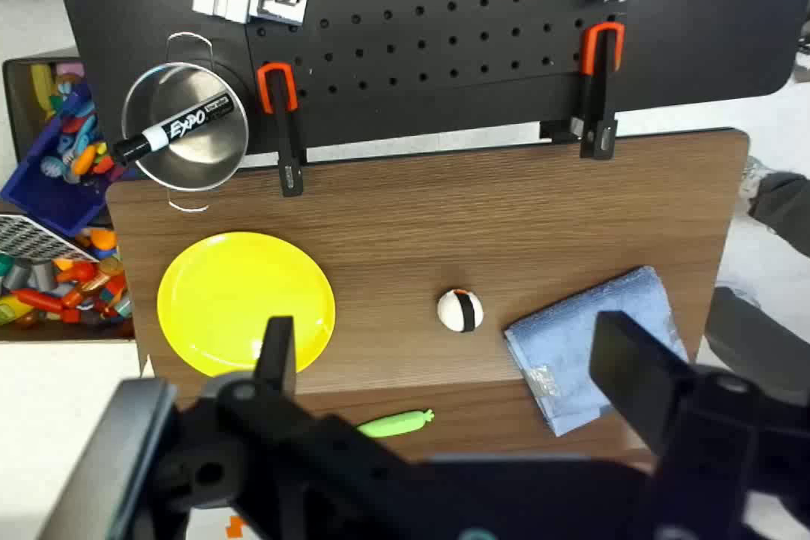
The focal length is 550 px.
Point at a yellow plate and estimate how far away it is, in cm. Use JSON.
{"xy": [242, 278], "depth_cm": 58.4}
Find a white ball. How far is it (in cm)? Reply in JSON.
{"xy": [459, 301], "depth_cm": 57.7}
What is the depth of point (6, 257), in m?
1.34
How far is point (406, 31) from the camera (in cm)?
44.1
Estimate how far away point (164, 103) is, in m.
0.48
